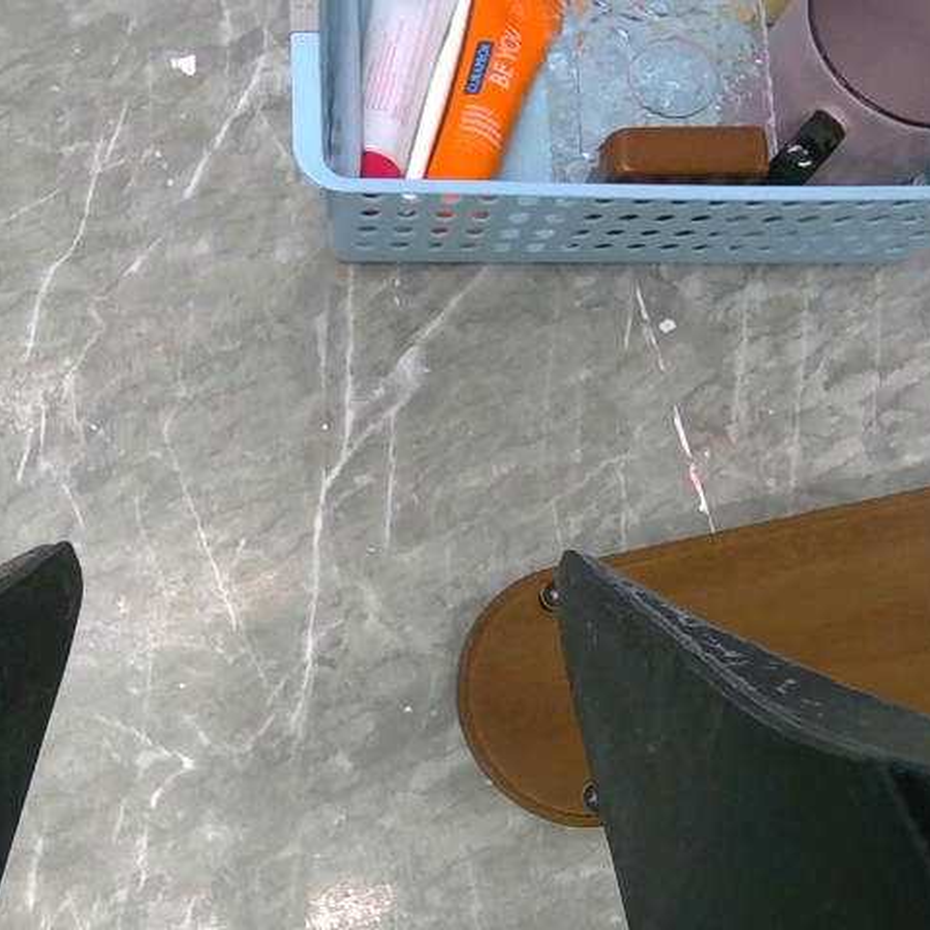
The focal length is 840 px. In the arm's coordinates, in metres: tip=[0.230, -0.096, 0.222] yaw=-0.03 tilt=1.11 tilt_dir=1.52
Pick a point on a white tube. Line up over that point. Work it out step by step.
White tube: pixel (394, 53)
Where the gripper would land: (306, 621)
Offset right in the image: about 0.033 m
Offset up in the image: about 0.252 m
Image right, in the arm's axes = (cos(yaw), sin(yaw)) = (cos(-0.03), sin(-0.03)) = (1.000, -0.030)
Image up, in the arm's axes = (-sin(yaw), cos(yaw)) = (0.030, 1.000)
Move = offset right * image right + offset up * image up = 0.033 * (1.000, -0.030) + 0.252 * (0.030, 1.000) = (0.041, 0.251) m
Goal = tip + move = (0.230, -0.096) + (0.041, 0.251) = (0.271, 0.155) m
Distance to move = sqrt(0.041^2 + 0.251^2) = 0.254 m
Lined up before moving (within 0.02 m)? 0.254 >= 0.02, so no
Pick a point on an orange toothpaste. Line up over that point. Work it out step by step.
Orange toothpaste: pixel (502, 76)
Where the gripper would land: (306, 621)
Offset right in the image: about 0.083 m
Offset up in the image: about 0.241 m
Image right, in the arm's axes = (cos(yaw), sin(yaw)) = (cos(-0.03), sin(-0.03)) = (1.000, -0.030)
Image up, in the arm's axes = (-sin(yaw), cos(yaw)) = (0.030, 1.000)
Move = offset right * image right + offset up * image up = 0.083 * (1.000, -0.030) + 0.241 * (0.030, 1.000) = (0.090, 0.239) m
Goal = tip + move = (0.230, -0.096) + (0.090, 0.239) = (0.320, 0.143) m
Distance to move = sqrt(0.090^2 + 0.239^2) = 0.255 m
Lined up before moving (within 0.02 m)? 0.255 >= 0.02, so no
